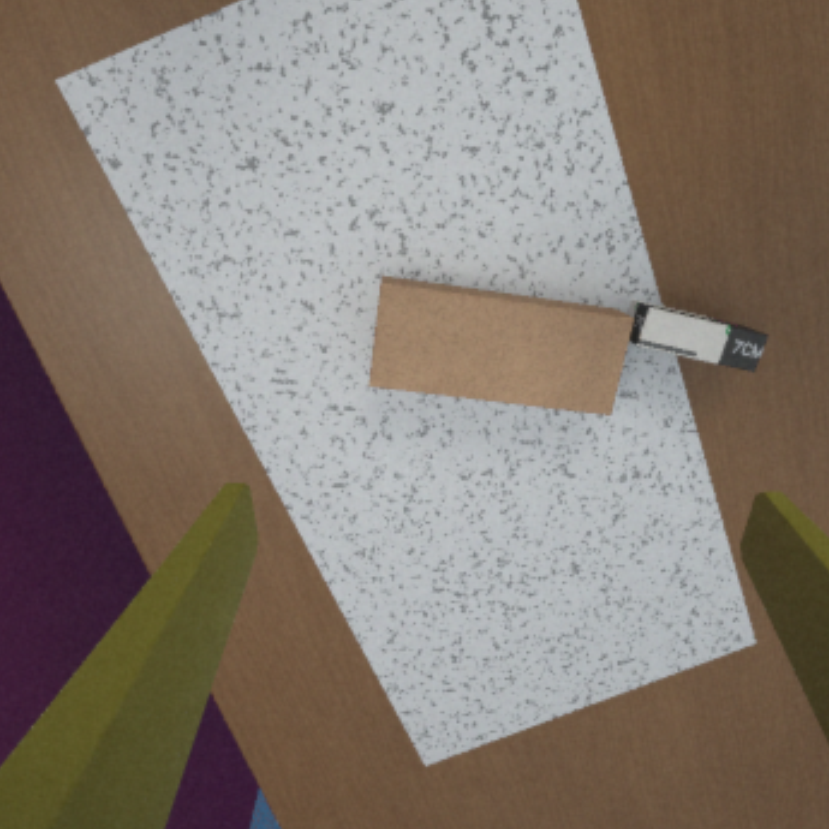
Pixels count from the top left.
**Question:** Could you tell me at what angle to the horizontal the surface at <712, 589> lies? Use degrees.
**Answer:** 0

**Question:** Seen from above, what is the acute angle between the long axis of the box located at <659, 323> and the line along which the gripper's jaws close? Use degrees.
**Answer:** 12

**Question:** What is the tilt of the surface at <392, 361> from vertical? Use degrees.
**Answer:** 90

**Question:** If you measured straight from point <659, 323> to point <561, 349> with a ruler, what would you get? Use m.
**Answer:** 0.053

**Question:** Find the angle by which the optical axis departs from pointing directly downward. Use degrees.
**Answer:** 19

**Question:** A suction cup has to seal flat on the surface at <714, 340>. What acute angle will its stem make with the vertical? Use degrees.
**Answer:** 1

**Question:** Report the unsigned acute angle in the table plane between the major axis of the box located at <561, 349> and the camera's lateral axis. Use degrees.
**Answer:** 7

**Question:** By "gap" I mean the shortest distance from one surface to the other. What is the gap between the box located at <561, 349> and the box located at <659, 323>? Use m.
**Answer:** 0.006

